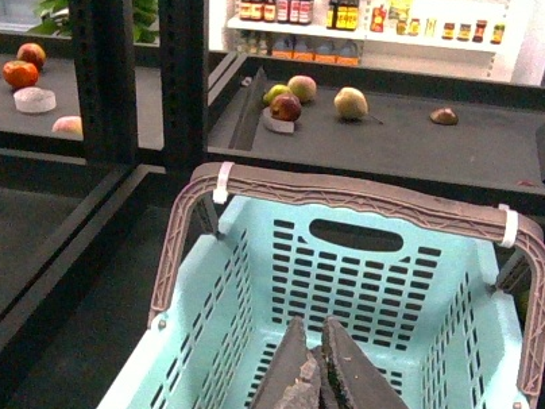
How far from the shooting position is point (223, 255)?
545 millimetres

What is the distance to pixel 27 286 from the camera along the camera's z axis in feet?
2.136

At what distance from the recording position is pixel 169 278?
42.3cm

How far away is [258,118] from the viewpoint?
1420 mm

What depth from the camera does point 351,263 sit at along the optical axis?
63.0 cm

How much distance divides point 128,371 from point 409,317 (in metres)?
0.371

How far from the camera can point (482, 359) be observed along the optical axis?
0.448 m

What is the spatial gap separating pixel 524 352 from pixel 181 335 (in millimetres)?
264

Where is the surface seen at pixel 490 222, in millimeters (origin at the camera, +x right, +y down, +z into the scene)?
(155, 13, 384)

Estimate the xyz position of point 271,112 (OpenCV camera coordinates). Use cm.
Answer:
(-0.2, -23.1, 137.1)

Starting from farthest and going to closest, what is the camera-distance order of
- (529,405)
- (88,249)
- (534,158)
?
(534,158), (88,249), (529,405)

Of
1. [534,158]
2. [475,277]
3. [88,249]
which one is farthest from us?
[534,158]

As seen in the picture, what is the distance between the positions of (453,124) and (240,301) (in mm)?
1069

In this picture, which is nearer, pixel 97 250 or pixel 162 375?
pixel 162 375

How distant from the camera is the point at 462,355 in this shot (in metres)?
0.507

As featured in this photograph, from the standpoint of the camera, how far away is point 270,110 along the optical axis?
1384mm

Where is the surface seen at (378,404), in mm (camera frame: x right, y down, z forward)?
(15, 28, 75)

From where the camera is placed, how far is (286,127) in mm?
1341

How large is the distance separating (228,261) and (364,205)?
205 millimetres

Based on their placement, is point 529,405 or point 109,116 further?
point 109,116

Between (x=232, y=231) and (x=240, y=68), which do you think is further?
(x=240, y=68)

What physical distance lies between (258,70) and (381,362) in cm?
123.8

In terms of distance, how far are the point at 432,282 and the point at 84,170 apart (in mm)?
635
